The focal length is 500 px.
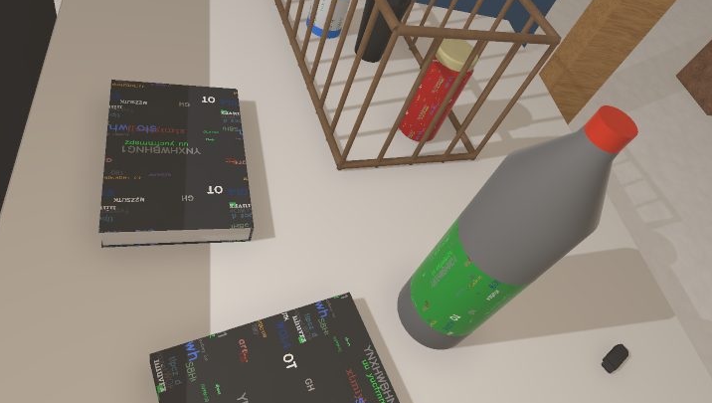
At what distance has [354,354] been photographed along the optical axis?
48.6 cm

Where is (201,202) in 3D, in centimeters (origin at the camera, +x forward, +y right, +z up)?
(52.8, -16.3, -0.1)

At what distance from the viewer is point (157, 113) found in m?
0.581

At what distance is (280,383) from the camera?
0.451 meters

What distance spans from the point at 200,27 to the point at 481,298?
0.568m

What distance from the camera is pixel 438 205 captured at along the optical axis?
2.182ft

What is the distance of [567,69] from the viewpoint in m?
1.579

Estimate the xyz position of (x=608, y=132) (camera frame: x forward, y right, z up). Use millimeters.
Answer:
(322, 167, 45)

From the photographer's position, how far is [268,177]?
2.001ft

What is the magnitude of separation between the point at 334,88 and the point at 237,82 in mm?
144

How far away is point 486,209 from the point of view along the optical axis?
39.6 cm

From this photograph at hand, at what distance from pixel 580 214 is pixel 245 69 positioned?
52.0cm

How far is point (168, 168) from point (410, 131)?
0.335 m

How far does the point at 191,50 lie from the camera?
2.302ft

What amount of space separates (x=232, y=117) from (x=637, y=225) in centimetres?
164.3

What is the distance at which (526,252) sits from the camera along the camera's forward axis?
0.383 meters

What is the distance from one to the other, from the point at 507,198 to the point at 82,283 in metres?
0.393

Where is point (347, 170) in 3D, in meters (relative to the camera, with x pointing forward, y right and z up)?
(0.654, -0.011, 0.041)
